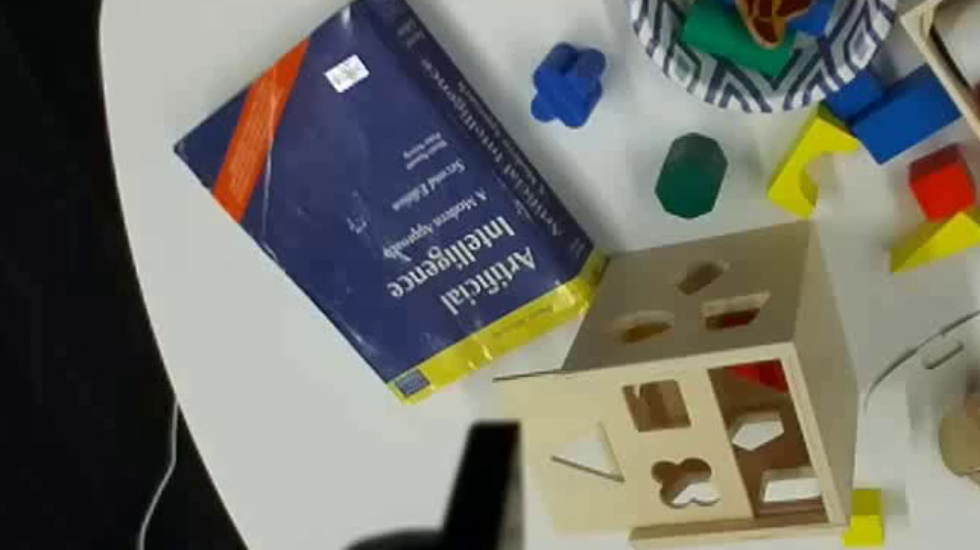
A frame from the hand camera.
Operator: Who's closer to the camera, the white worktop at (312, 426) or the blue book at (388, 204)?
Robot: the blue book
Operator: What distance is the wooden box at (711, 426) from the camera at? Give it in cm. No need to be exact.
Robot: 66 centimetres
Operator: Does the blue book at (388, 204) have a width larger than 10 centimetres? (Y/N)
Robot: Y
